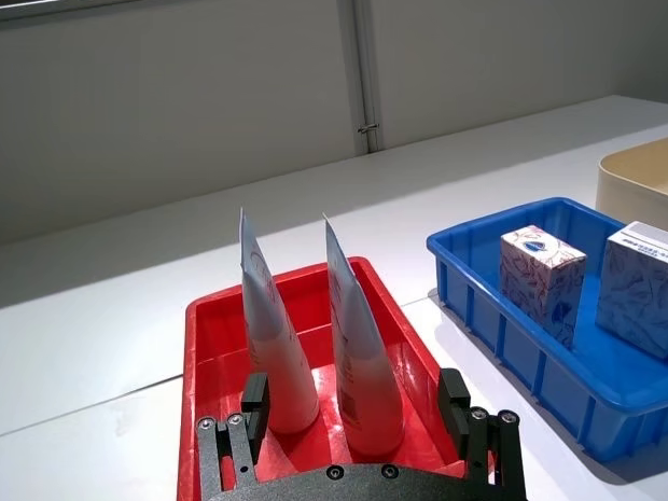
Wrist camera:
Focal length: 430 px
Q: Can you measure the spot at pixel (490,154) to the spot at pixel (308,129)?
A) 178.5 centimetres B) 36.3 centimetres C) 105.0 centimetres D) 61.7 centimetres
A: B)
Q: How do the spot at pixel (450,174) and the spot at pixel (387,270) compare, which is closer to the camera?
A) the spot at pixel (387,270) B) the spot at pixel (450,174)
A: A)
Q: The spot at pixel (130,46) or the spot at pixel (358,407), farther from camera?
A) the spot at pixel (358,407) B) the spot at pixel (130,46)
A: B)
